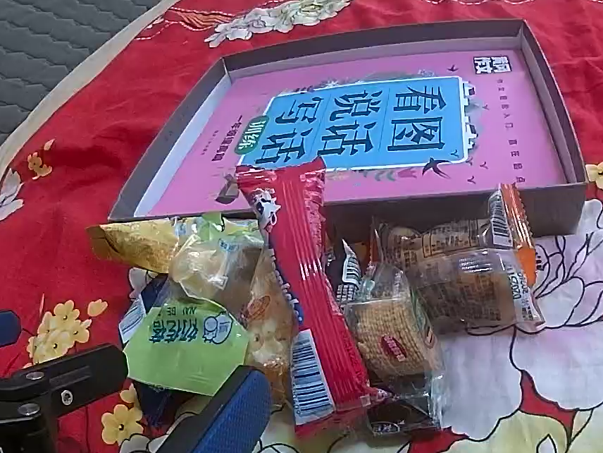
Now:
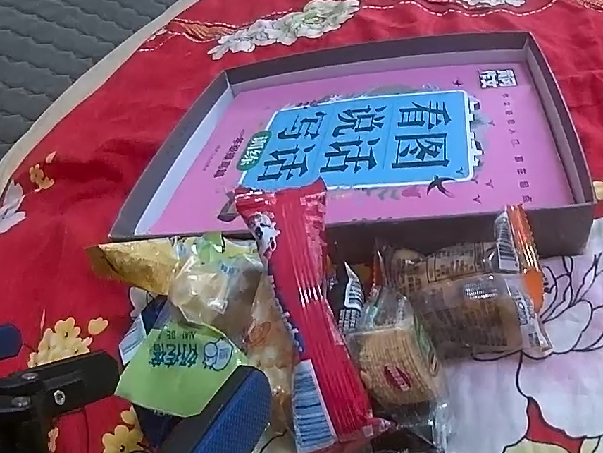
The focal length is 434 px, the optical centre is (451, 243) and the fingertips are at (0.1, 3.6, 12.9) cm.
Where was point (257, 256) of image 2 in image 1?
[257, 232]
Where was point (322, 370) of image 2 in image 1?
[321, 340]
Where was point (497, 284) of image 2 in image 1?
[491, 259]
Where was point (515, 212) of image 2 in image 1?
[508, 191]
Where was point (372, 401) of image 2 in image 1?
[369, 371]
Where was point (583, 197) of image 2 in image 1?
[575, 178]
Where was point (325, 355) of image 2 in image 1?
[324, 326]
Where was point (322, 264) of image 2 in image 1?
[321, 239]
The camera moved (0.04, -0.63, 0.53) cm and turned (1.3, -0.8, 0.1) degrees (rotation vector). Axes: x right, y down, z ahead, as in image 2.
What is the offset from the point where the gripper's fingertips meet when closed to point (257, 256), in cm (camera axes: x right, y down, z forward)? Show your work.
Match in image 1: (257, 232)
Lens distortion: too large to triangulate
Estimated depth ≈ 19.8 cm
Right of the camera ≈ -9.5 cm
Down from the camera ≈ 0.6 cm
Offset = (right, down, depth) - fingertips = (-9.5, 0.6, 19.8) - (0.1, 3.6, 12.9) = (-9.6, -3.0, 6.9) cm
Is that point where the fingertips would close? no
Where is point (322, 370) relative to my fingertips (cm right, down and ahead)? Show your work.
Match in image 1: (321, 340)
Lens distortion: too large to triangulate
Estimated depth ≈ 13.5 cm
Right of the camera ≈ -4.3 cm
Down from the camera ≈ 4.2 cm
Offset = (right, down, depth) - fingertips = (-4.3, 4.2, 13.5) - (0.1, 3.6, 12.9) = (-4.4, 0.6, 0.6) cm
Is that point where the fingertips would close? maybe
